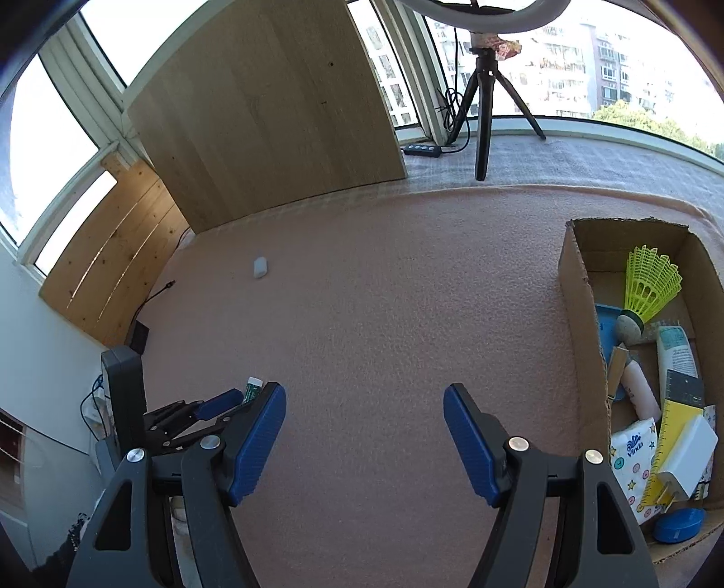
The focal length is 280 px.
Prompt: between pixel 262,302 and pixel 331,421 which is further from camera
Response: pixel 262,302

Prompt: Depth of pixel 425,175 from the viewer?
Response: 37.7 cm

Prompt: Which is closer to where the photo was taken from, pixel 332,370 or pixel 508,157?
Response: pixel 332,370

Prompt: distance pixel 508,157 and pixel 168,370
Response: 63.7 cm

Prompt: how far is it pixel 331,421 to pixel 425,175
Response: 35.7 cm

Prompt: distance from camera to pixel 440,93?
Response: 32.4 cm

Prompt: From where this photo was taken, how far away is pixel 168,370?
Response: 36.5 cm

